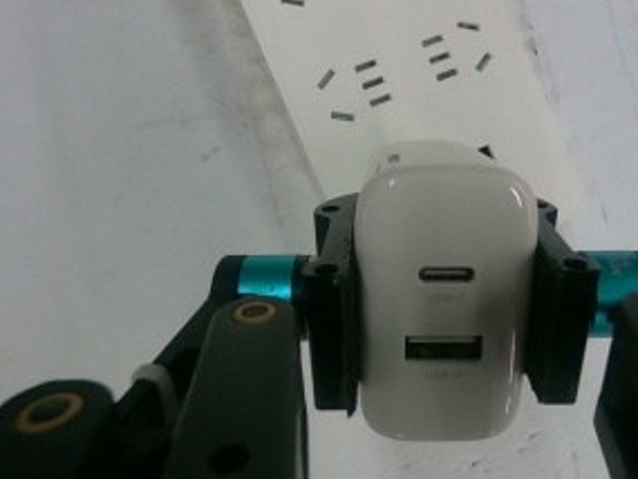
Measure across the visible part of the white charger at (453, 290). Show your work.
True size: about 3.2 cm
Edge pixels: (361, 290), (529, 290)
Size in pixels = 529 - 361 = 168 px
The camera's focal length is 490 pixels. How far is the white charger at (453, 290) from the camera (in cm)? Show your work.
Distance = focal length * true size / size in pixels = 490 * 3.2 / 168 = 9.3 cm
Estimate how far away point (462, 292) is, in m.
0.092
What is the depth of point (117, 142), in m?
0.181
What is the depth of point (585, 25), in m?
0.209
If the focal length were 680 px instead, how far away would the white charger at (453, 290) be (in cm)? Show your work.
Distance = focal length * true size / size in pixels = 680 * 3.2 / 168 = 13.0 cm
